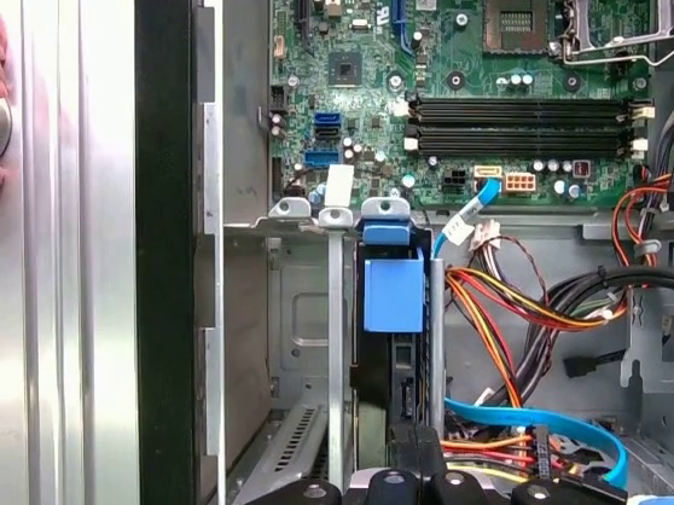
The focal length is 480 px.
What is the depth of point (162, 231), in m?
0.16
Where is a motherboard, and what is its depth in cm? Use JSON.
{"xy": [425, 77], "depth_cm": 30.9}
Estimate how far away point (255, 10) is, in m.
0.28
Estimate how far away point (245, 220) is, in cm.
27.2
